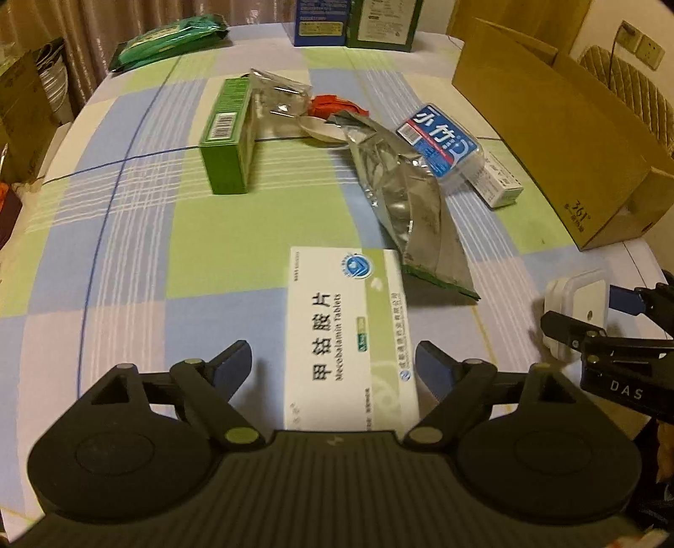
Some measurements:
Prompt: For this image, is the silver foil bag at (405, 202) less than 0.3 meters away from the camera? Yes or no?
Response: yes

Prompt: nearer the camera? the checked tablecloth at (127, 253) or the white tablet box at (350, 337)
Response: the white tablet box

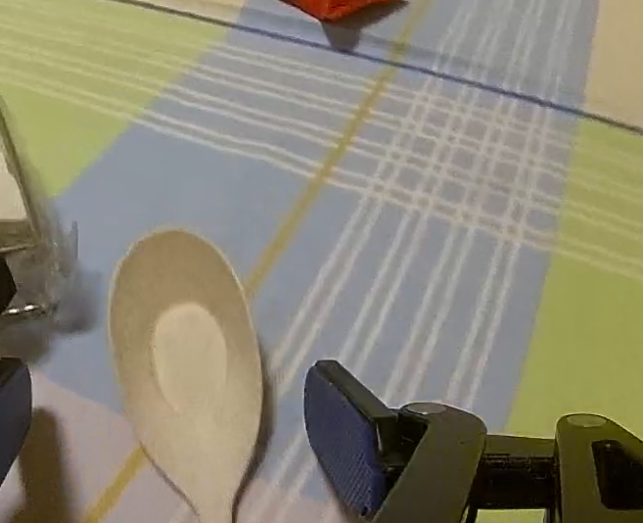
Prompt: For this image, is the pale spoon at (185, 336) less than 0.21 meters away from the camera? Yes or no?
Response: yes

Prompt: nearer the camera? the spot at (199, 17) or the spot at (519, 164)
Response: the spot at (519, 164)

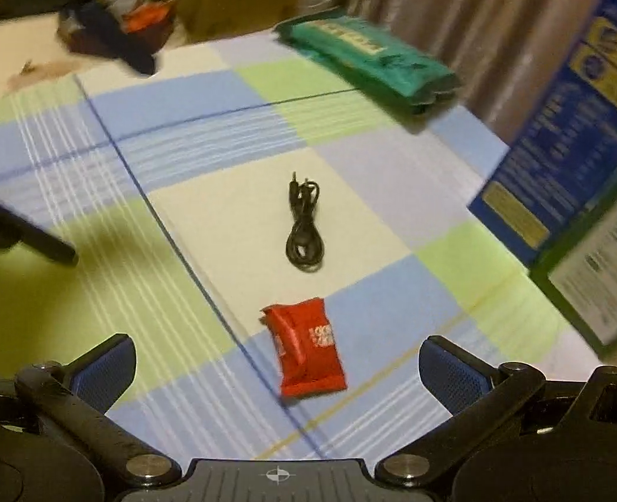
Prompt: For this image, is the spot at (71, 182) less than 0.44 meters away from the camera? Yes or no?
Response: yes

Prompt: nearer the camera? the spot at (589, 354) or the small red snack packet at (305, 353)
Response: the small red snack packet at (305, 353)

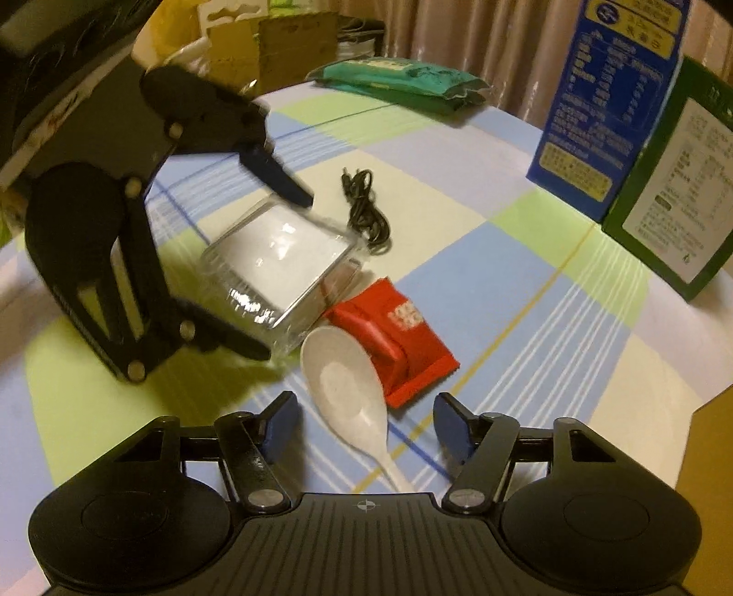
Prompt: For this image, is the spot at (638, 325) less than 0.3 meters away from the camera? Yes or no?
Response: yes

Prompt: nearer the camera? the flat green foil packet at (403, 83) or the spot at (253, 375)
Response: the spot at (253, 375)

